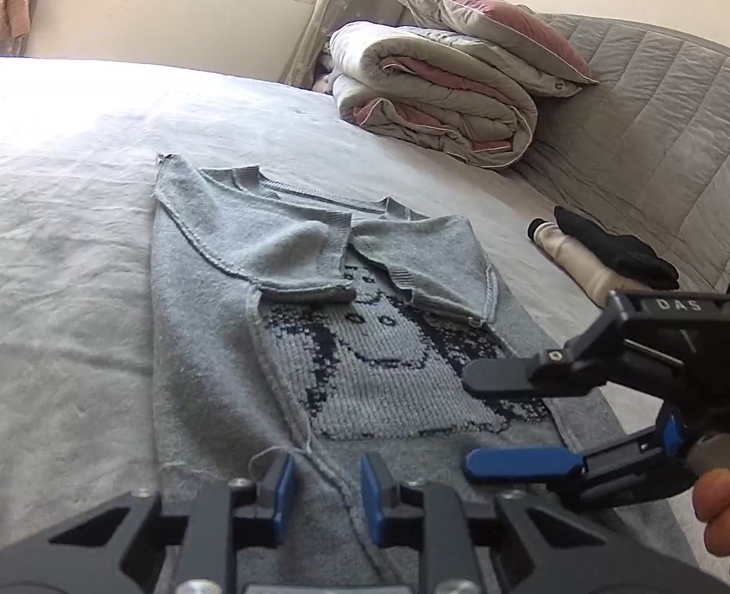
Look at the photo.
The grey sweater located at [227, 321] is at a depth of 21.2 centimeters.
Relative to the camera, the bed located at [8, 238] sits at a depth of 22.3 centimeters.
Pixel [74, 428] lies at roughly 13.9 centimeters from the camera.
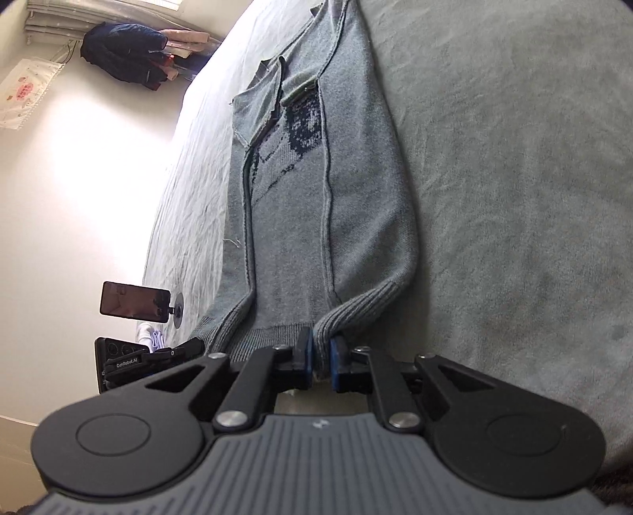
The stand located at [178, 310] is at a depth of 59.2 centimeters.
Relative to the camera, pixel [501, 119] sits at a depth of 13.0 centimeters.
Pixel [559, 296] lies at roughly 9.7 centimeters from the camera.
